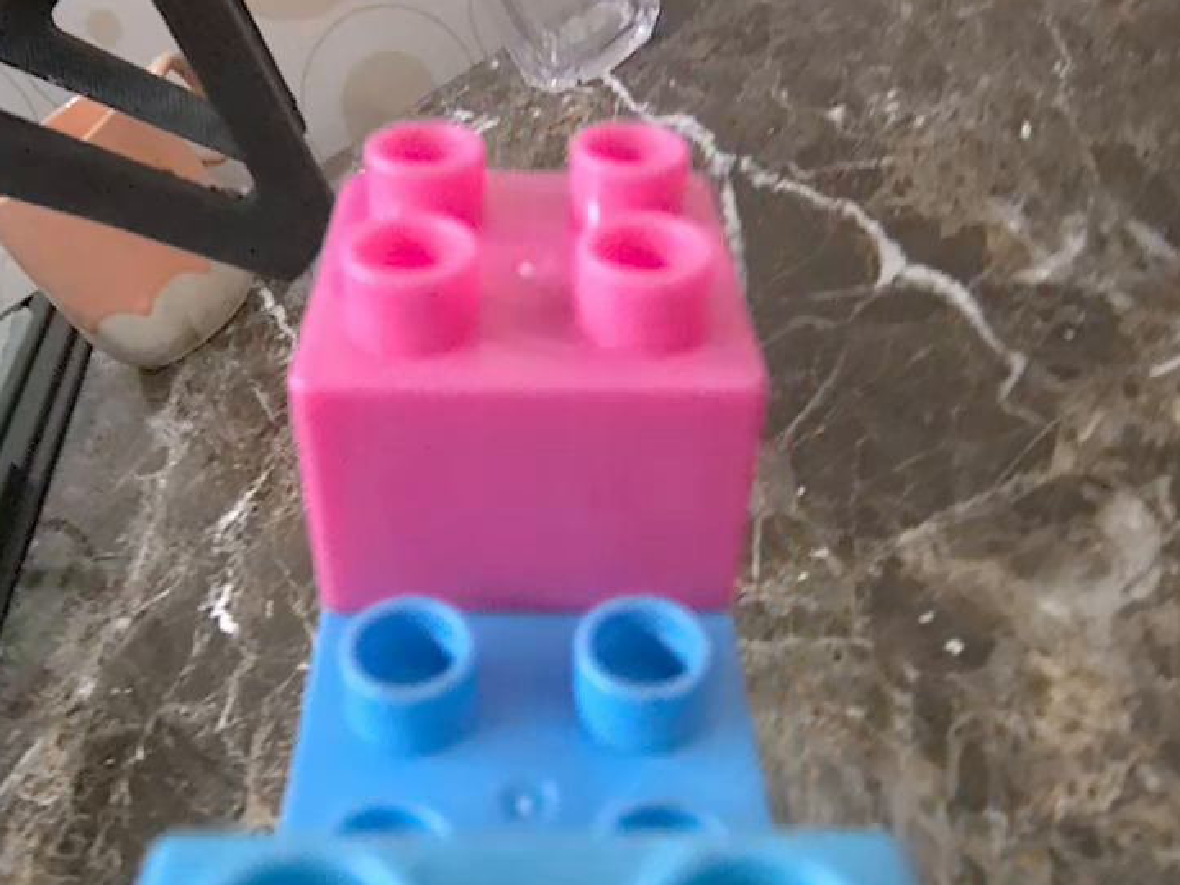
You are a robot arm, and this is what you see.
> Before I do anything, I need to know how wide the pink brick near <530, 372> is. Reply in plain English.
The pink brick near <530, 372> has a width of 3.1 centimeters.
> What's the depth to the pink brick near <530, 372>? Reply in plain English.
The pink brick near <530, 372> sits 7.3 centimeters from the camera.
